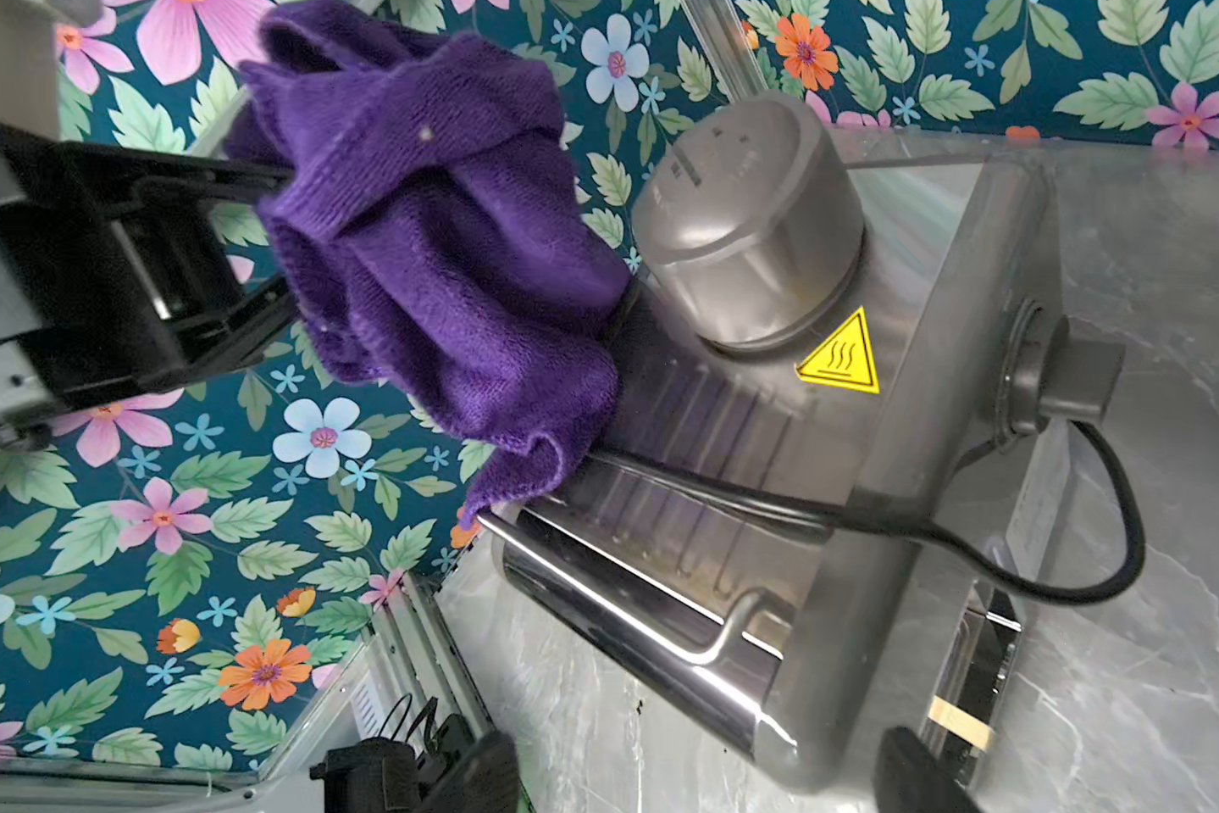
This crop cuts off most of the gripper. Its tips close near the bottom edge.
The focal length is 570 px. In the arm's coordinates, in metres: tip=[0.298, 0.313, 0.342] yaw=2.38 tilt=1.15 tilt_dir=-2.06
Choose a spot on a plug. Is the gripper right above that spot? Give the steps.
Plug: at (1062, 381)
Spot straight below the gripper: (844, 806)
Error right in the picture: about 0.088 m
Error up in the picture: about 0.110 m
Picture right, in the arm's axes = (cos(yaw), sin(yaw)) = (cos(2.38), sin(2.38)) = (-0.724, 0.690)
Picture up, in the arm's axes = (-sin(yaw), cos(yaw)) = (-0.690, -0.724)
Move = error right * picture right + error up * picture up = 0.088 * (-0.724, 0.690) + 0.110 * (-0.690, -0.724) = (-0.140, -0.019) m
Target = tip + move = (0.298, 0.313) + (-0.140, -0.019) = (0.158, 0.294) m
Length of the move = sqrt((-0.140)^2 + (-0.019)^2) = 0.141 m
Lined up (within 0.02 m)? 0.141 >= 0.02, so no
